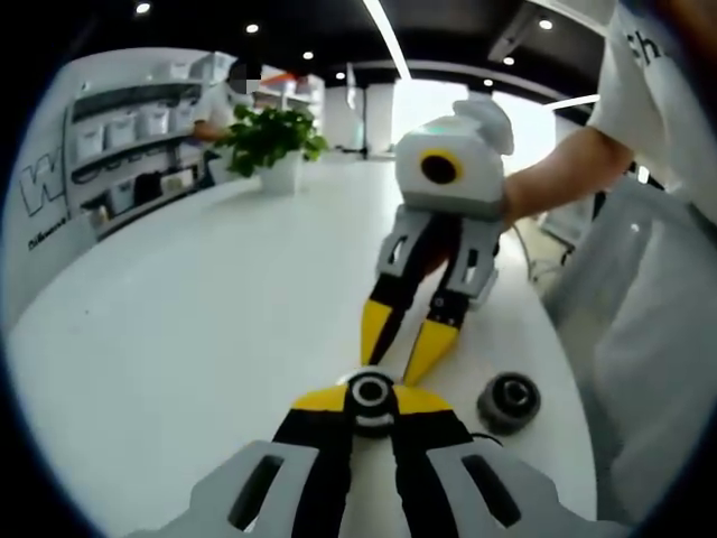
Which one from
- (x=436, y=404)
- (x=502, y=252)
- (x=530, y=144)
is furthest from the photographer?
(x=530, y=144)

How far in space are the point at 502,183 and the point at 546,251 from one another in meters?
2.927

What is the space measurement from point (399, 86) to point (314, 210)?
17.038 ft

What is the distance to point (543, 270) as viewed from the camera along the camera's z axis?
1.821 meters

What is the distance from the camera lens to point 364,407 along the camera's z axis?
11.1cm

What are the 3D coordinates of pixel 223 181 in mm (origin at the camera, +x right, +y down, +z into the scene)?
(-752, -498, 1025)

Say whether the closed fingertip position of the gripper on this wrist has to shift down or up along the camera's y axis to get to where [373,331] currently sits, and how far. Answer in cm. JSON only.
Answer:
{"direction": "up", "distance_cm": 2.3}

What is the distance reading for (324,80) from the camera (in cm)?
385.9

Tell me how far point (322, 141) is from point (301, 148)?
72 mm

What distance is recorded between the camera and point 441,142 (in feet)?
0.384

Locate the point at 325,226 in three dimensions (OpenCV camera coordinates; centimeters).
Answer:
(-6.9, -8.2, 39.5)

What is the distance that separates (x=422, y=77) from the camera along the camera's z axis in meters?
3.648

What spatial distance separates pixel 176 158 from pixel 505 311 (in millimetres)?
2986

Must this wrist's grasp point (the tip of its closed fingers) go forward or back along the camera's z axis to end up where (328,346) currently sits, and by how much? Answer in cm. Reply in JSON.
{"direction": "forward", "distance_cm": 5.8}

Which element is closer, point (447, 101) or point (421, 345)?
point (421, 345)

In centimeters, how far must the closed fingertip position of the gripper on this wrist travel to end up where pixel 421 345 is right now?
3.8

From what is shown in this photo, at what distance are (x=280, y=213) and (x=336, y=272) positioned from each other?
28.9 centimetres

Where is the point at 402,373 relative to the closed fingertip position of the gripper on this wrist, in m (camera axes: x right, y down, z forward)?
(0.022, 0.009, 0.037)

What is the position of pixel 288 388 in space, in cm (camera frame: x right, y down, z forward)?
(-5.1, 7.4, 13.9)

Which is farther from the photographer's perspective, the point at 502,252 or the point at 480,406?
the point at 502,252

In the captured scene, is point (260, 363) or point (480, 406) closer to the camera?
point (480, 406)

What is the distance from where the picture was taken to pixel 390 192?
2.141ft

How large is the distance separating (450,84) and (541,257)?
13.366ft

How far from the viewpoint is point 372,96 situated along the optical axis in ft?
13.491

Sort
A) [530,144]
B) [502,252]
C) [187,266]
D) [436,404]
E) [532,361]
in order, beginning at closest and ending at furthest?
[436,404] < [532,361] < [187,266] < [502,252] < [530,144]

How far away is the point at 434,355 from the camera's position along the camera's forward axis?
129mm

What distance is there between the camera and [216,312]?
200 millimetres
